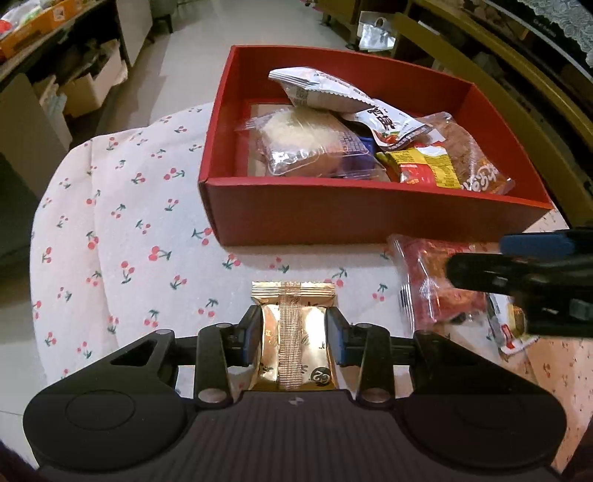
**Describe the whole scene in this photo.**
A black gripper is positioned around a shiny packet on a surface covered with a pale, cherry-patterned cloth. Behind it is an open box holding several wrapped items, with more packets lying to the right. Shelves and a tiled floor can be seen in the background.

**How far is the table seen at (122, 230) from me, looking through this camera? Use a full sentence.**
Looking through the camera, the table seen at (122, 230) is about 190 mm away.

**Check if the surface at (224, 251) is closer to camera than the surface at (210, 349). True or false?**
False

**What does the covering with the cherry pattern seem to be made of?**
It seems to be made of fabric.

**The gold packet seen at (294, 334) and the red box seen at (371, 219): which of them is farther from the lens? Use a full sentence.**
In terms of distance to the camera, between the gold packet seen at (294, 334) and the red box seen at (371, 219) the larger belongs to the red box.

**How much distance lies between the red box seen at (371, 219) and the table seen at (122, 230), point to point? Use a full sentence.**
The direct distance between the red box seen at (371, 219) and the table seen at (122, 230) works out to 187 mm.

